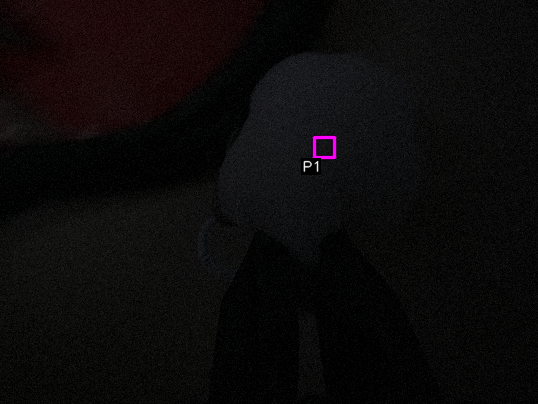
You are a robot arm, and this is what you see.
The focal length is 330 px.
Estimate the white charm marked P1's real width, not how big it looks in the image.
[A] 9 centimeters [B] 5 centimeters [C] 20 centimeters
[B] 5 centimeters

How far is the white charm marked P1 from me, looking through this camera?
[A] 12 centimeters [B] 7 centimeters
[B] 7 centimeters

